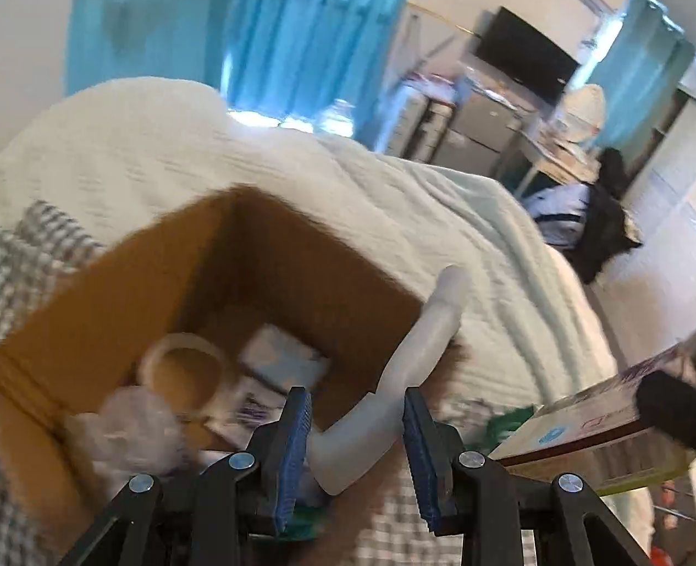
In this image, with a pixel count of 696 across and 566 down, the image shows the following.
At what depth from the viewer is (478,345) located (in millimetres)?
424

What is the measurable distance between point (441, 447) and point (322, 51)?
2.25 metres

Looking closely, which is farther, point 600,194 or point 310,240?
point 600,194

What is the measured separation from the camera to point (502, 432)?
0.32 meters

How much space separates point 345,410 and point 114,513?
0.28 meters

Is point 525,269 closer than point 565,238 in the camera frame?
Yes

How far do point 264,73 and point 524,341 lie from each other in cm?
212.7

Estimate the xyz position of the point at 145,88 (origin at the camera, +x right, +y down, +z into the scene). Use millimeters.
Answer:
(-435, -428, 537)

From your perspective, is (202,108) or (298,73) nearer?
(202,108)

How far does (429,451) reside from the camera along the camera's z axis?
0.08 meters

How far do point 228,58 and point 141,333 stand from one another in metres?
2.10

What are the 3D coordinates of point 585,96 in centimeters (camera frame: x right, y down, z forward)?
(167.9, -138.6, 168.4)

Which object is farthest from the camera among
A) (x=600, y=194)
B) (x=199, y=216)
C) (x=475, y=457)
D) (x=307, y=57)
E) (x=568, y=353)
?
(x=307, y=57)

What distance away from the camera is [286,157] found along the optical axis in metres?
0.56

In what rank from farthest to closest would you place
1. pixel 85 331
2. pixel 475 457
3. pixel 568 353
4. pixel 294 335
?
pixel 568 353 > pixel 294 335 > pixel 85 331 > pixel 475 457

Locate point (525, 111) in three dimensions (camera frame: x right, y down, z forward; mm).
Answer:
(1214, -1221, 1885)

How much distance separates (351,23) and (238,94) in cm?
85.5

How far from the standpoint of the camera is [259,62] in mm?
1741

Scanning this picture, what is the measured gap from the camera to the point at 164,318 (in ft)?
0.90

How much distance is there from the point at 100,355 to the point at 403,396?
0.25 meters

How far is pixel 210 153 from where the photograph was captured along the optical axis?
517mm

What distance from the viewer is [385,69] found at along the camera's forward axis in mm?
1814

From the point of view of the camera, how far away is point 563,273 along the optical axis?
0.66 m
